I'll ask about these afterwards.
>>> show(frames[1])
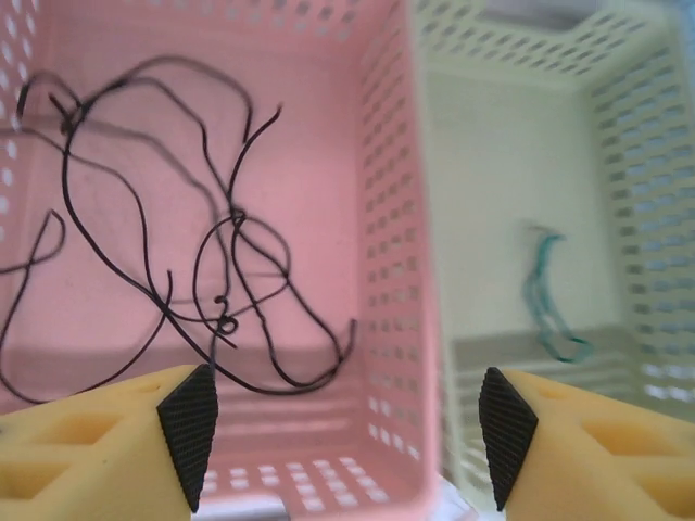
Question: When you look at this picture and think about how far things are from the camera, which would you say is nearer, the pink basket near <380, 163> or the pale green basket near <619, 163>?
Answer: The pink basket.

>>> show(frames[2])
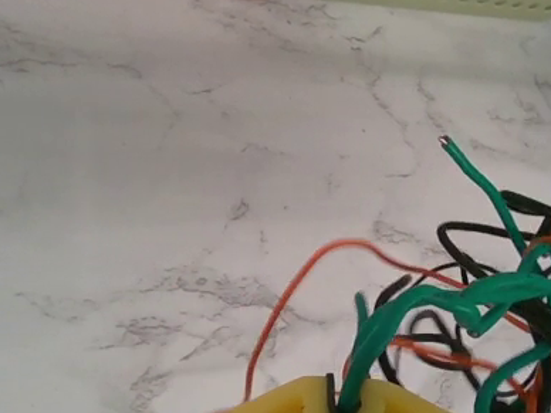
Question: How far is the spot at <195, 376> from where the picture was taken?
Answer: 285 millimeters.

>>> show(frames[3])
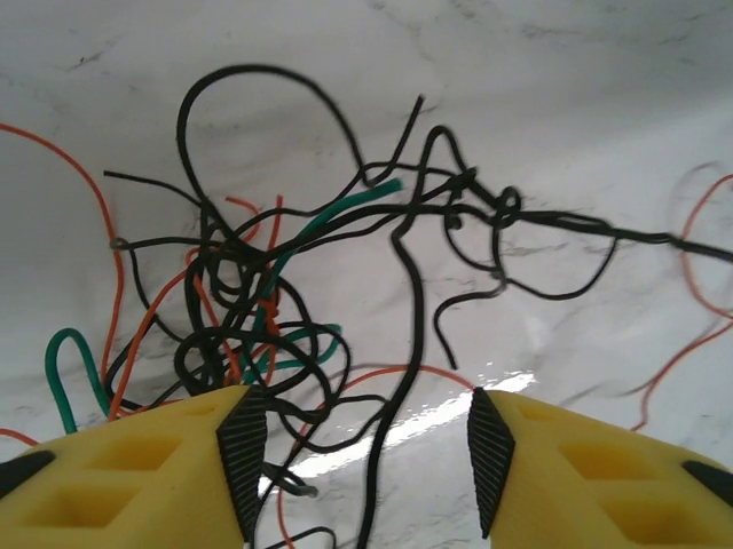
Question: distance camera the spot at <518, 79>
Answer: 199 millimeters.

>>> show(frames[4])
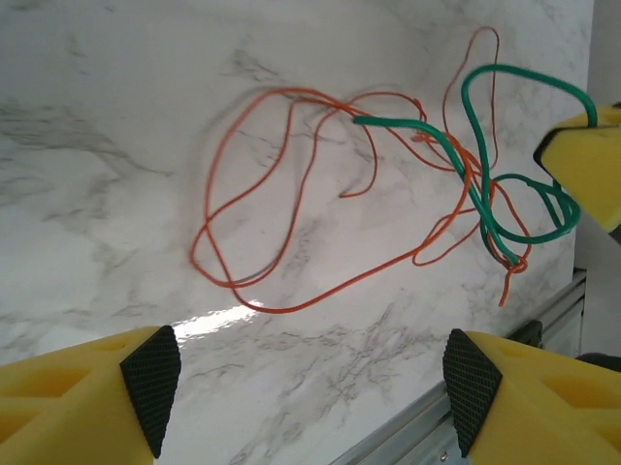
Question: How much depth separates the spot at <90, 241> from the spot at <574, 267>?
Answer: 474 millimeters.

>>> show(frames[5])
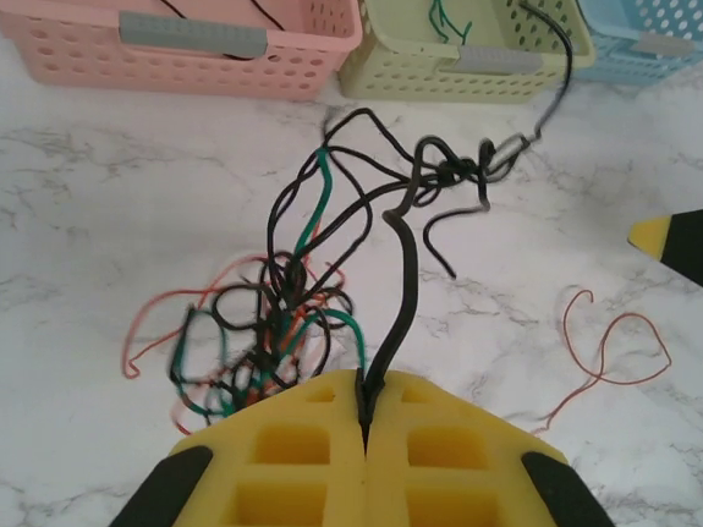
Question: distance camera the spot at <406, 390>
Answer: 83 millimeters.

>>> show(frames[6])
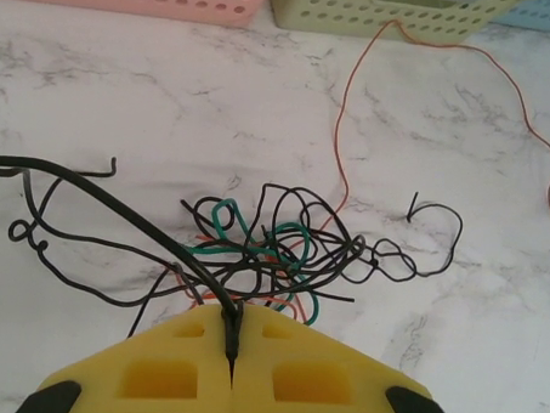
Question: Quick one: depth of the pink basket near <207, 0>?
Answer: 327 millimeters.

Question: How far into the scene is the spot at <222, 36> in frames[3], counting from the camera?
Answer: 170 millimeters.

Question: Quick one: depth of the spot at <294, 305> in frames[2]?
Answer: 307 millimeters.

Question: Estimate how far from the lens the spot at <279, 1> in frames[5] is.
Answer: 387 millimeters.

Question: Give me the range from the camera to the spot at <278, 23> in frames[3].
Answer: 175 millimeters.

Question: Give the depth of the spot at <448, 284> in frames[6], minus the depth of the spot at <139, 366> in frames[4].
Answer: 287 millimeters.

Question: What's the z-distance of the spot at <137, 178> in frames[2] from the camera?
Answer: 301 millimeters.

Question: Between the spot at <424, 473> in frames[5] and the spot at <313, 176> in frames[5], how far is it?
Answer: 316 millimeters.

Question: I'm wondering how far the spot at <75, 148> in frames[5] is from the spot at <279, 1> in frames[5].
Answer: 202 millimeters.

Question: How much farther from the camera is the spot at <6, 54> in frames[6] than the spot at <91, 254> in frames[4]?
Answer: 132 millimeters.

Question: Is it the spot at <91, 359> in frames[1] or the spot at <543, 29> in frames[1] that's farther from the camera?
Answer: The spot at <543, 29> in frames[1].

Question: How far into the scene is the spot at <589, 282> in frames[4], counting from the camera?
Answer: 625 millimeters.

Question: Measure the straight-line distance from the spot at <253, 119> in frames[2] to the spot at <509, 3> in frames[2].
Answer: 198 millimeters.

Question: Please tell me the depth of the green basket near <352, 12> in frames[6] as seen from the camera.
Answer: 374 millimeters.

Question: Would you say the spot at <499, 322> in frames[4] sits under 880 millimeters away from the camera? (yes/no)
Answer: Yes.

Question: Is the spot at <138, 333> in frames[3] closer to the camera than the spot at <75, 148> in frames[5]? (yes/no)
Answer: Yes.

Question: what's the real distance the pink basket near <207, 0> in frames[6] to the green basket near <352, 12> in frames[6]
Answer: 119 millimeters.

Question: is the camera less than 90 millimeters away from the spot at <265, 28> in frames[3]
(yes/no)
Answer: No.

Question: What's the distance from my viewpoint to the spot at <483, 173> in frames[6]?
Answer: 419 millimeters.

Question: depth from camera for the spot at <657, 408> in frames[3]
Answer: 227 millimeters.

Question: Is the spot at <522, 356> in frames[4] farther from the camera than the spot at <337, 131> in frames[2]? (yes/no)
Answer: No.

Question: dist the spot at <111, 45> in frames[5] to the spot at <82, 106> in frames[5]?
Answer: 62 millimeters.

